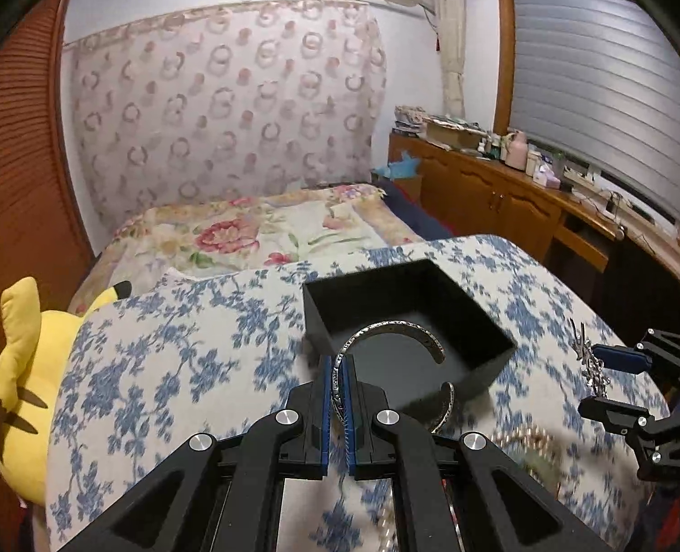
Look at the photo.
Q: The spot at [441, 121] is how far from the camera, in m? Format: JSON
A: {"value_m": 1.530}
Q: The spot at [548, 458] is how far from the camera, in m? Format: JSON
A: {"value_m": 0.141}
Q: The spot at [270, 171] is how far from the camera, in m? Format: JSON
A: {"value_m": 1.930}
